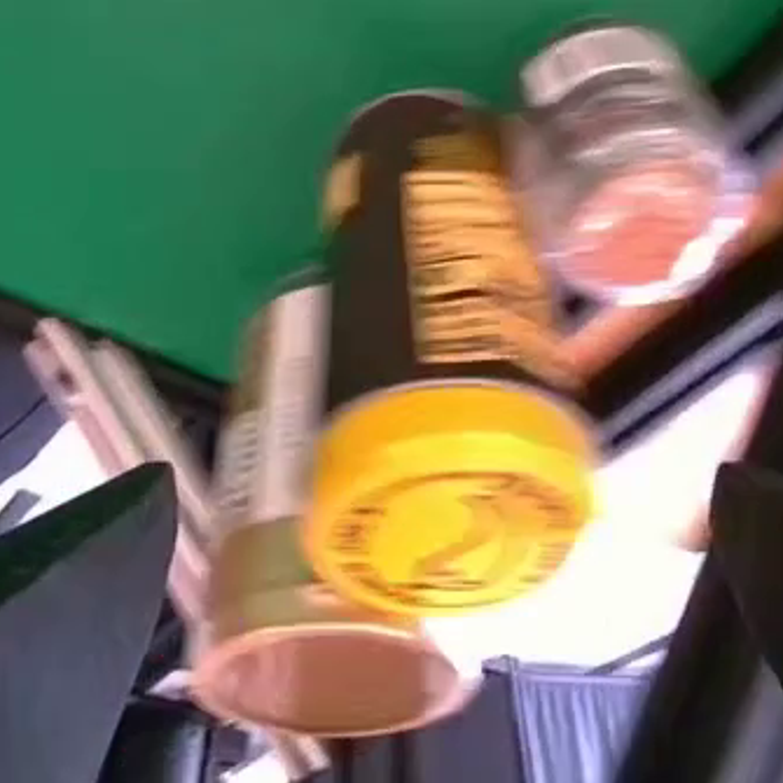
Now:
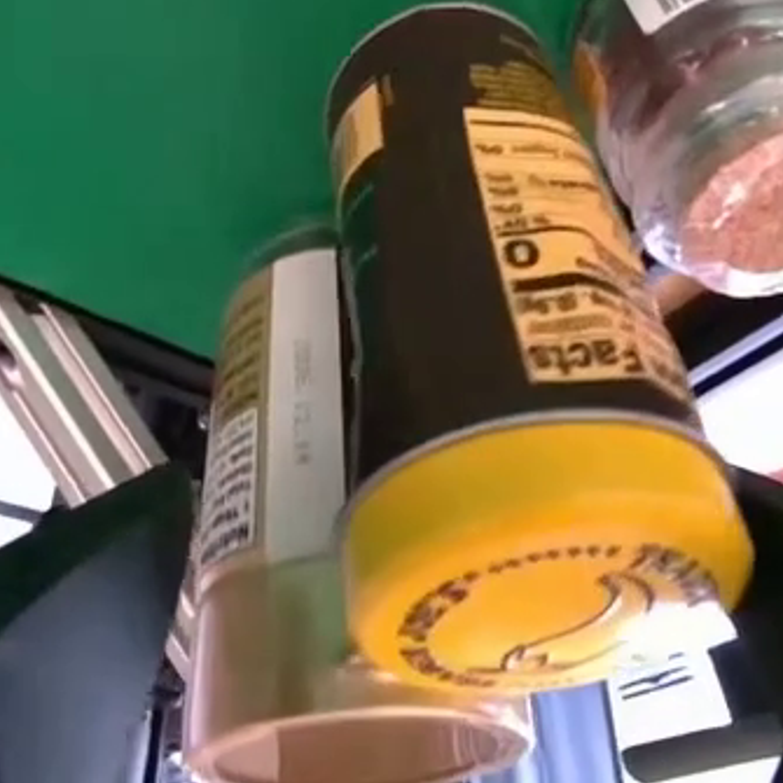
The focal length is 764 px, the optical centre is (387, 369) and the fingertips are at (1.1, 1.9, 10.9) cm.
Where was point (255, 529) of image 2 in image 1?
[254, 497]
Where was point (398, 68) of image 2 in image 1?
[369, 145]
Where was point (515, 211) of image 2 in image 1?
[432, 240]
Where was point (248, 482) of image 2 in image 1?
[250, 465]
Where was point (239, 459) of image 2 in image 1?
[244, 448]
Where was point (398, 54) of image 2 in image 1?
[370, 134]
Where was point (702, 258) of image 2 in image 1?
[585, 275]
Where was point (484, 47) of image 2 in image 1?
[432, 125]
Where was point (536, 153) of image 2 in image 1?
[459, 203]
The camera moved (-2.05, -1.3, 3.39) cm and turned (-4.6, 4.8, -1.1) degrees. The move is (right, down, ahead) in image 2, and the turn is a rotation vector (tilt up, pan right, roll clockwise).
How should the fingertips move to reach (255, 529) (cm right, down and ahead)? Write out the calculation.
In image 1: (254, 497)
Lens distortion: small
Without the rotation = (254, 497) rotated by (4.6, -4.8, 1.1) degrees = (187, 433)
Parallax in y = 433 − 529 = -96 px
Pixels from centre = 433 − 369 = 64 px
Depth = (focal length × move down − pixels from centre × move ahead) / parallax = (764 × (-1.3) − 64 × 3.39) / (-96) = (-993.2 − 216.96) / (-96) = -1210.16 / (-96) = 12.6 cm
Right of the camera = (x − centre x) × depth / focal length = (255 − 387) × 12.6 / 764 = -2.2 cm
Down from the camera = (y − centre y) × depth / focal length = (529 − 369) × 12.6 / 764 = 2.6 cm
From the fingertips = (right, down, depth) − fingertips = (-2.2, 2.6, 12.6) − (1.1, 1.9, 10.9) = (-3.3, 0.7, 1.7) cm
Between the fingers? maybe
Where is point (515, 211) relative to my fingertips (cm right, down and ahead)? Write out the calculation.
In image 1: (432, 240)
Lens distortion: small
Without the rotation = (432, 240) rotated by (4.6, -4.8, 1.1) degrees = (371, 176)
Parallax in x = 371 − 515 = -144 px
Pixels from centre = 371 − 387 = -16 px
Depth = (focal length × move right − pixels from centre × move ahead) / parallax = (764 × (-2.05) − (-16) × 3.39) / (-144) = (-1566.2 − (-54.24)) / (-144) = -1511.96 / (-144) = 10.5 cm
Right of the camera = (x − centre x) × depth / focal length = (515 − 387) × 10.5 / 764 = 1.8 cm
Down from the camera = (y − centre y) × depth / focal length = (211 − 369) × 10.5 / 764 = -2.2 cm
From the fingertips = (right, down, depth) − fingertips = (1.8, -2.2, 10.5) − (1.1, 1.9, 10.9) = (0.7, -4.1, -0.4) cm
Between the fingers? no
